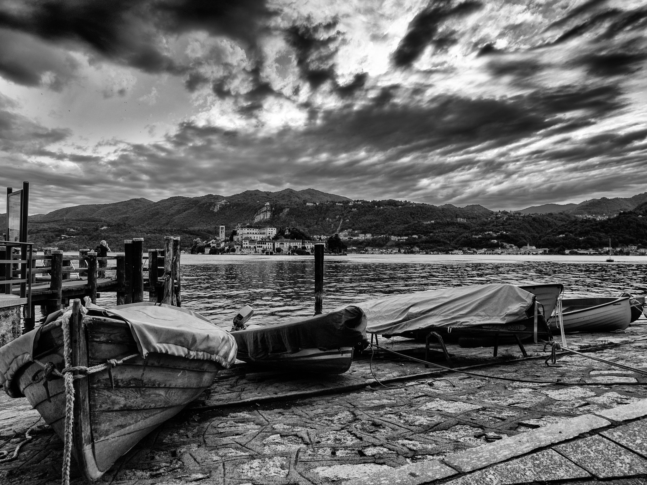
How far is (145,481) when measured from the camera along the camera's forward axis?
3.69 m

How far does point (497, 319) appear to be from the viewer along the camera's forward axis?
7.82 metres

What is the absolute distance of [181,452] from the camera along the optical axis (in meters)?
4.28

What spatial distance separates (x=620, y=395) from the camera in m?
5.55

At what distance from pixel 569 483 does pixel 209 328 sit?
447 cm

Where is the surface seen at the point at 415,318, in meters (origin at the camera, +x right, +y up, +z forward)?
(2.13, -1.75, 8.55)

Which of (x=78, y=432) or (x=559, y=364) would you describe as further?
(x=559, y=364)

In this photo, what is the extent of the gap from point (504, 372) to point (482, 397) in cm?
194

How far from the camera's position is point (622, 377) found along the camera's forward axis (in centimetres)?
656

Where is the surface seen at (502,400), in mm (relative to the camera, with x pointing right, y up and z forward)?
(2748, -2423, 5668)

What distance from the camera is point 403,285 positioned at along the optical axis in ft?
111

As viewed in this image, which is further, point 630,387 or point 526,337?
point 526,337

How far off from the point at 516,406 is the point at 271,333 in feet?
13.6

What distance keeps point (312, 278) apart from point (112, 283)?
30.1m

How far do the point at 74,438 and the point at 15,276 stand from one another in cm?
1300

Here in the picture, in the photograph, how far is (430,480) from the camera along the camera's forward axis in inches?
115

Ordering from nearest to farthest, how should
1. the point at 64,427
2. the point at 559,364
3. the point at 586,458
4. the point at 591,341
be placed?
the point at 586,458 → the point at 64,427 → the point at 559,364 → the point at 591,341

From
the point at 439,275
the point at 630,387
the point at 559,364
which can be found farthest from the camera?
the point at 439,275

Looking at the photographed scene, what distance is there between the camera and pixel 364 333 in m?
6.42

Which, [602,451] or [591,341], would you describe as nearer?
[602,451]

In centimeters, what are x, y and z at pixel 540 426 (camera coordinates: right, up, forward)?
(268, -227, 456)

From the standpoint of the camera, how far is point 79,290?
1433 cm

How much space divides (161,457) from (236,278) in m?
42.4
